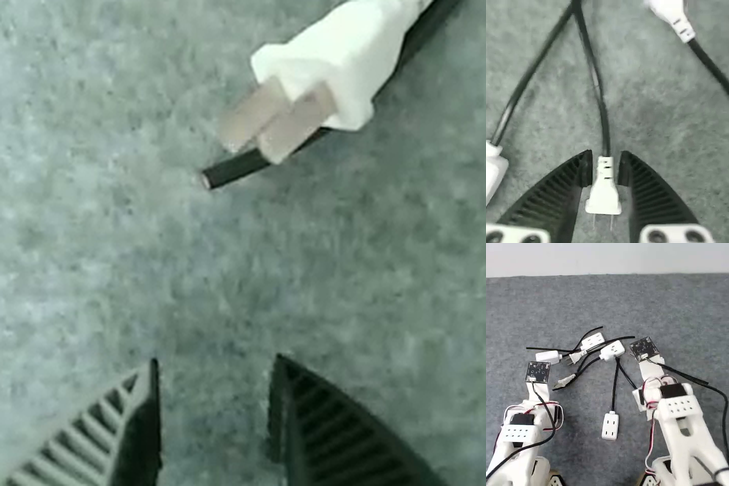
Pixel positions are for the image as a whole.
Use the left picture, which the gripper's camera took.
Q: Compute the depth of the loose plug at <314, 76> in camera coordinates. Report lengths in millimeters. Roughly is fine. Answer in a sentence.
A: The z-distance from the camera to the loose plug at <314, 76> is 107mm.
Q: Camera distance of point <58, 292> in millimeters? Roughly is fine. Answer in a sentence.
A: Point <58, 292> has a depth from the camera of 118mm.
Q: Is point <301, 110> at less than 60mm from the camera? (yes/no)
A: No
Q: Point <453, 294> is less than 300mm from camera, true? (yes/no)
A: Yes
